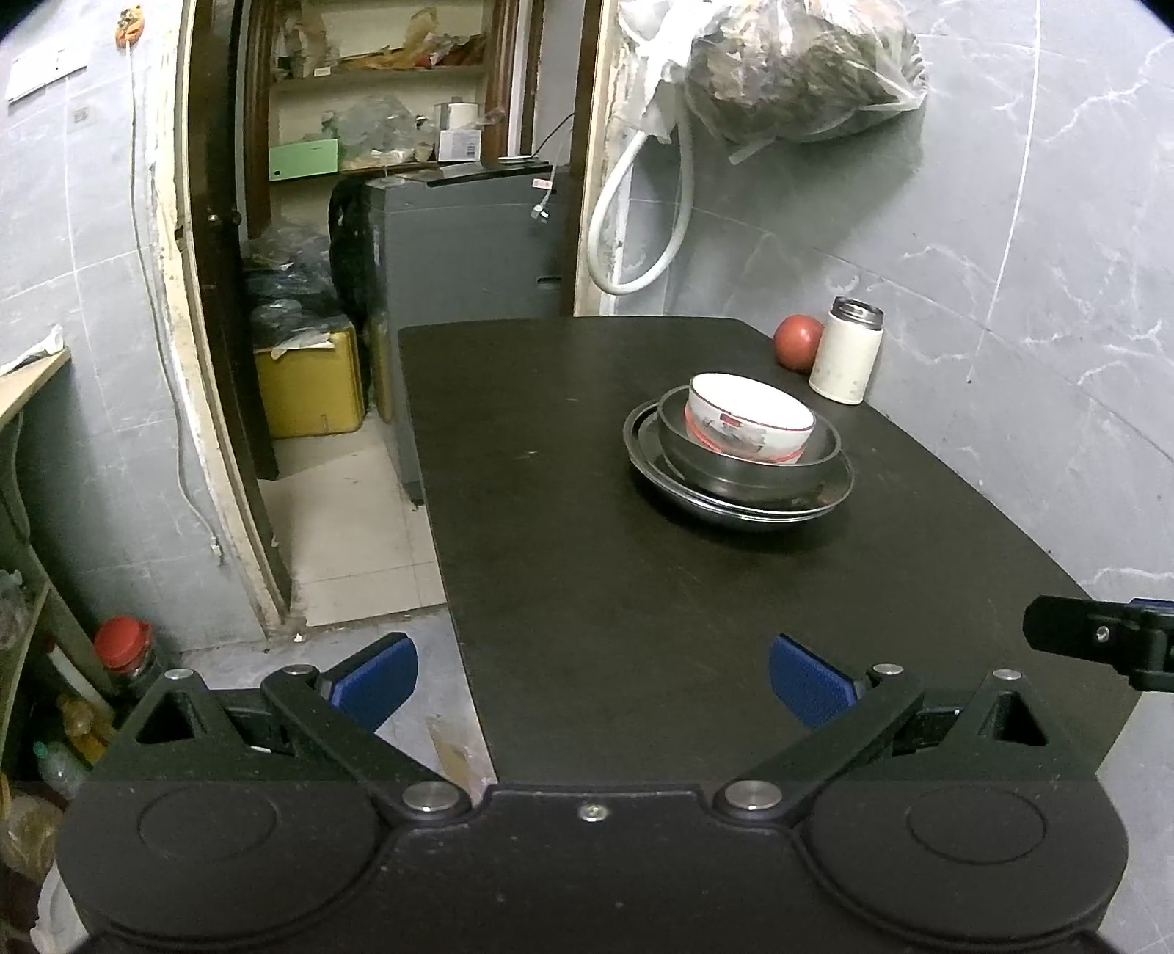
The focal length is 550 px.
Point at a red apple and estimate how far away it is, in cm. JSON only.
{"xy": [797, 339], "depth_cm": 58.6}
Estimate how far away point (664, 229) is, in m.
0.878
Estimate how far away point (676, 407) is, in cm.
38.4
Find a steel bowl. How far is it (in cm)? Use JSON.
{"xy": [723, 475], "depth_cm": 32.6}
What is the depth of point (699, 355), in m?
0.616
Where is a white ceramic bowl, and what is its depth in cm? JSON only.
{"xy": [735, 415], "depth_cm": 32.2}
